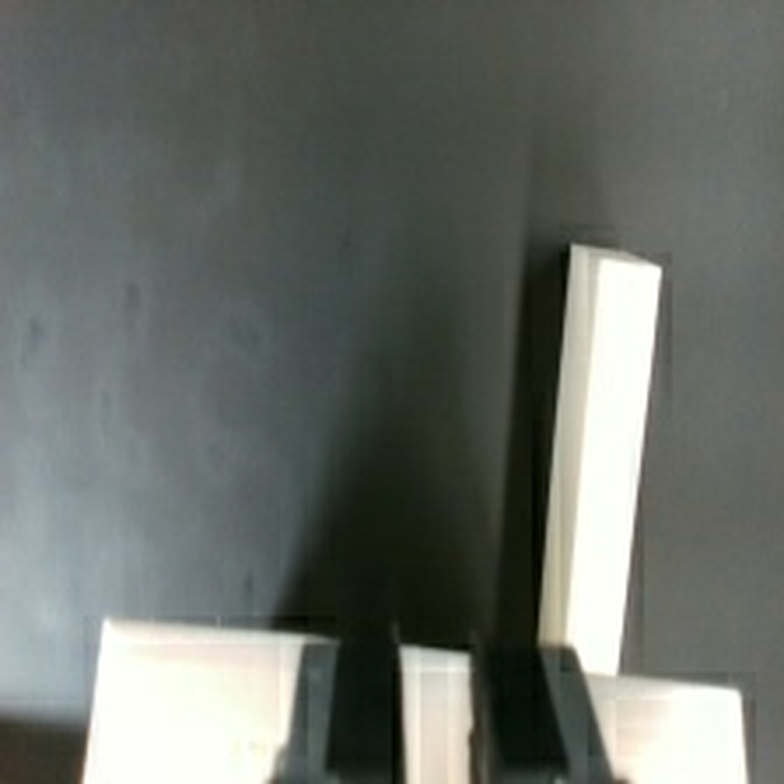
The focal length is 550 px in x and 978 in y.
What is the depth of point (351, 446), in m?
0.221
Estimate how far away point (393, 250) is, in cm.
21.1
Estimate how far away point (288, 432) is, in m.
0.219
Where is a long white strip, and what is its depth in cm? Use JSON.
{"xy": [614, 299], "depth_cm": 18.5}
